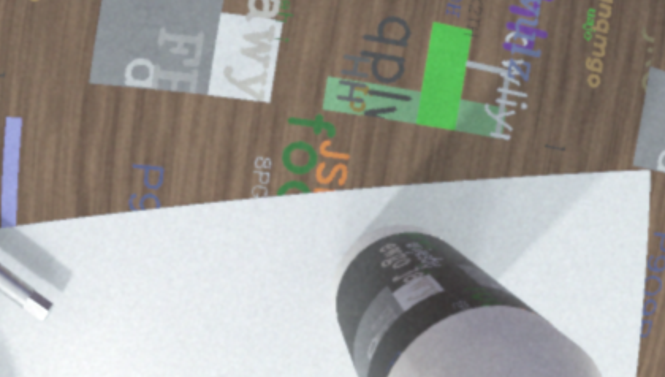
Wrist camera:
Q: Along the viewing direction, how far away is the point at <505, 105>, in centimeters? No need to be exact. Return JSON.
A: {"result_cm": 24}
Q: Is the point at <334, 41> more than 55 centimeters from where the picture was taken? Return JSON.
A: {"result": false}
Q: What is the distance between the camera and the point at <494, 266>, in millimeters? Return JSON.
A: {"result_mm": 252}
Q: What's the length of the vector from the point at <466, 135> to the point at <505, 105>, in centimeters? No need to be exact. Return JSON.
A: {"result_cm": 2}
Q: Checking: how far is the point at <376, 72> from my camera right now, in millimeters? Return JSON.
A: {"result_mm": 235}
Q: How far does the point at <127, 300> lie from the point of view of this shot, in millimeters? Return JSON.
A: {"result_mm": 235}
